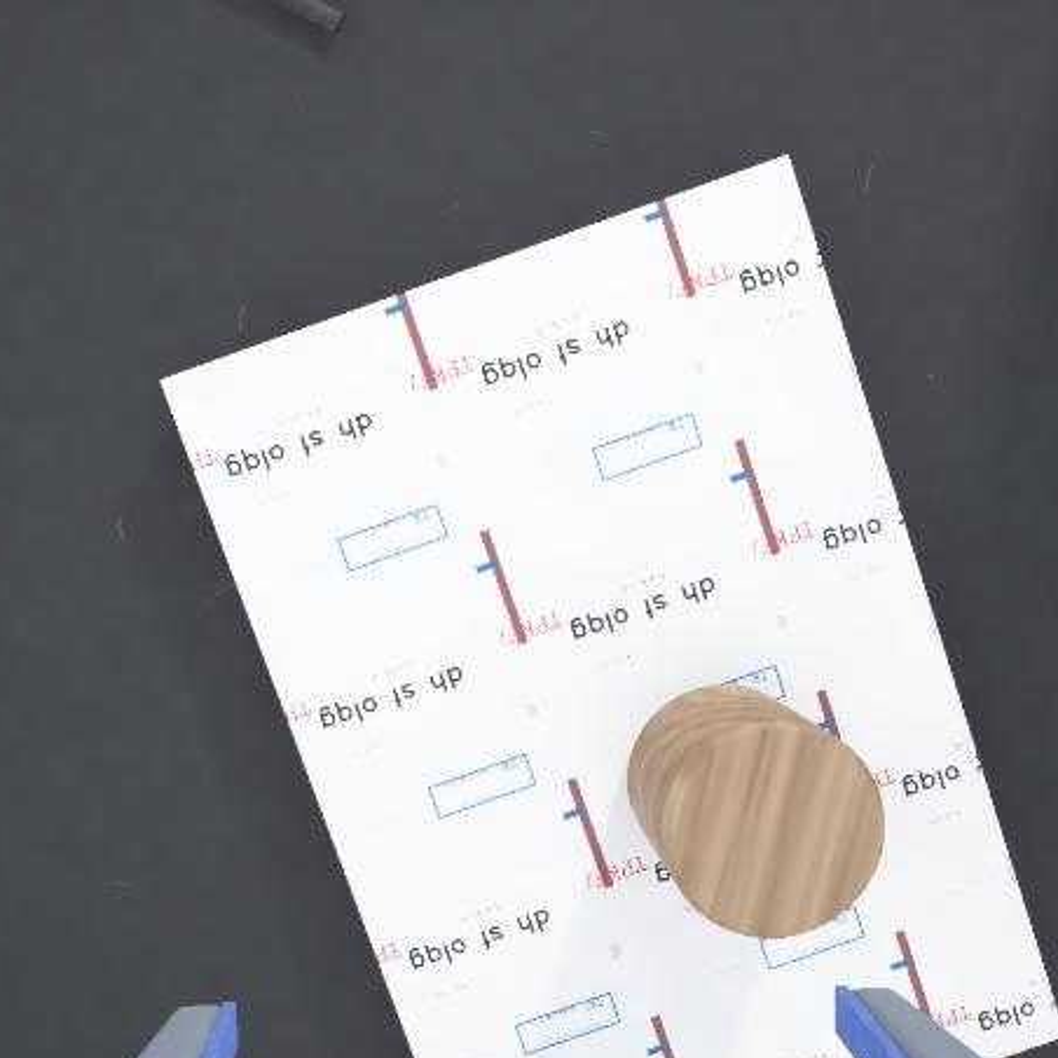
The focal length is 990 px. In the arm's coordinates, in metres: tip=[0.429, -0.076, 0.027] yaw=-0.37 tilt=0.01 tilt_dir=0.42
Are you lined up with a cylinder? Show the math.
Cylinder: pixel (754, 811)
Going straight down, the gripper lands at: (478, 742)
Offset right in the image ≈ 0.052 m
Offset up in the image ≈ -0.006 m
Image right, in the arm's axes = (cos(yaw), sin(yaw)) = (cos(-0.37), sin(-0.37)) = (0.932, -0.362)
Image up, in the arm's axes = (-sin(yaw), cos(yaw)) = (0.362, 0.932)
Move = offset right * image right + offset up * image up = 0.052 * (0.932, -0.362) + (-0.006) * (0.362, 0.932) = (0.046, -0.024) m
New position = tip + move = (0.429, -0.076) + (0.046, -0.024) = (0.475, -0.100) m
Distance to move = sqrt(0.046^2 + (-0.024)^2) = 0.052 m
Lined up (within 0.02 m)? 0.052 >= 0.02, so no
